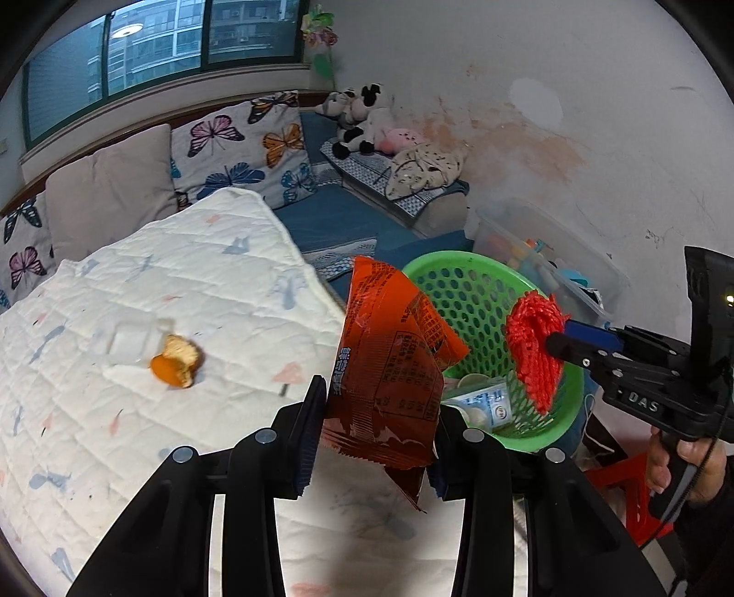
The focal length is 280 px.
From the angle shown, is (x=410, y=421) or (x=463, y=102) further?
(x=463, y=102)

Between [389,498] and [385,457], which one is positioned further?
[389,498]

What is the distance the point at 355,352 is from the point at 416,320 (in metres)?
0.032

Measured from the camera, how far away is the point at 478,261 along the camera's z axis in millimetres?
369

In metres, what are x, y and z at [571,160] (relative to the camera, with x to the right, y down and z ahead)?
(0.601, -0.445, 0.573)

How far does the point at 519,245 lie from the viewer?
544 mm

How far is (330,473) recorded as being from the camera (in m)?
0.179

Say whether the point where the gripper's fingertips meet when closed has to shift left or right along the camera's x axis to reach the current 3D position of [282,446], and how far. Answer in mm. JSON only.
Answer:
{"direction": "left", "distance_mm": 25}

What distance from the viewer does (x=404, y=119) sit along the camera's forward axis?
1.012 metres

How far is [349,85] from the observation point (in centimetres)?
113.3

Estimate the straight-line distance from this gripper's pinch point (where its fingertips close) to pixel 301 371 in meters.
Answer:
0.117

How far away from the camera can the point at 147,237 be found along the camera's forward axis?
0.351 metres

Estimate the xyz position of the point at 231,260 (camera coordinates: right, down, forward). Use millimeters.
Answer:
(-170, -67, 326)

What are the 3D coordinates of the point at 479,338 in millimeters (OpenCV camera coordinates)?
(190, 43, 445)

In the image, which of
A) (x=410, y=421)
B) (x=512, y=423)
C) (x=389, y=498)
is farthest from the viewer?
(x=512, y=423)

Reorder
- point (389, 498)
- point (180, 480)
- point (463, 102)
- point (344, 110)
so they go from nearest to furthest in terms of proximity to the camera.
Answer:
point (180, 480) < point (389, 498) < point (463, 102) < point (344, 110)

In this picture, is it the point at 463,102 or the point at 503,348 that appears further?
the point at 463,102

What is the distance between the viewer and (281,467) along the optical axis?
0.069 meters

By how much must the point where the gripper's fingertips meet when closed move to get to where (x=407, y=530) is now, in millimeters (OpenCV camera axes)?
(29, 117, 23)

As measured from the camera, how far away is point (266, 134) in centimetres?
87.2

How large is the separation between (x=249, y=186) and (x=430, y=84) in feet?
2.670

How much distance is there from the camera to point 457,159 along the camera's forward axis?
897 millimetres

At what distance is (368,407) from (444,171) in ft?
3.105

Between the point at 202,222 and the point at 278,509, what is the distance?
0.412 metres

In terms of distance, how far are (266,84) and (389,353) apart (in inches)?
77.80

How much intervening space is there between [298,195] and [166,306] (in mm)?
944

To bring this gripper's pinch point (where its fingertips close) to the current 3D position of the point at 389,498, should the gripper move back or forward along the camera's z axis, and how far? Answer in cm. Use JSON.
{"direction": "forward", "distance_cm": 3.8}
